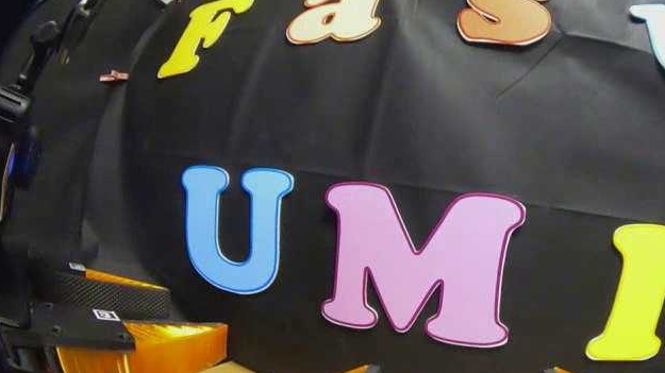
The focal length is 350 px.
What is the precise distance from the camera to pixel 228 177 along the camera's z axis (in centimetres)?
76.1

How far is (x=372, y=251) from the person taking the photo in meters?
0.588

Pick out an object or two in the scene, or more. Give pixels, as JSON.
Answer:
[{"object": "stand", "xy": [1, 156]}]

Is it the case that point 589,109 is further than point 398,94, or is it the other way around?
point 398,94

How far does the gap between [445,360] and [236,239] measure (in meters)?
0.514

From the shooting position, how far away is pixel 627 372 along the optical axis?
1.150 feet

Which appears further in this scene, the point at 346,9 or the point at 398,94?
the point at 346,9

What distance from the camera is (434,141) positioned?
1.860ft

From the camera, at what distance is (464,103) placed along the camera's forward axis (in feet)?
1.831

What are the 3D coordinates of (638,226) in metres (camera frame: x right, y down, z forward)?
(0.496, 0.068, 0.387)

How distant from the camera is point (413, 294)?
0.548m

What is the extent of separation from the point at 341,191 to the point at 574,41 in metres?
0.561

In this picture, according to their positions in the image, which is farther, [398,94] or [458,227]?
[398,94]

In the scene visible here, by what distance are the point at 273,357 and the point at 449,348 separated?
446 mm

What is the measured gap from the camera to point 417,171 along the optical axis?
57.2 centimetres

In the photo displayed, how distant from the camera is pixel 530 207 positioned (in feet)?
1.577

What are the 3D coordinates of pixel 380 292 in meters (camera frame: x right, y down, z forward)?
(0.077, 0.213, 0.576)

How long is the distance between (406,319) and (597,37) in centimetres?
72.5
